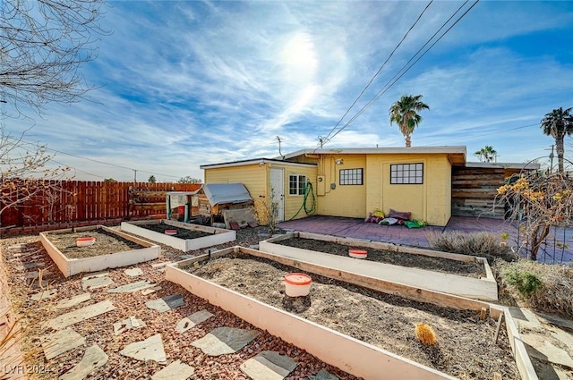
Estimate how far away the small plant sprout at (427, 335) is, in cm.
203.7
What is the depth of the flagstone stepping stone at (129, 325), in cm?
255.9
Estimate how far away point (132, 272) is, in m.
4.172
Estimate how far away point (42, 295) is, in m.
3.266
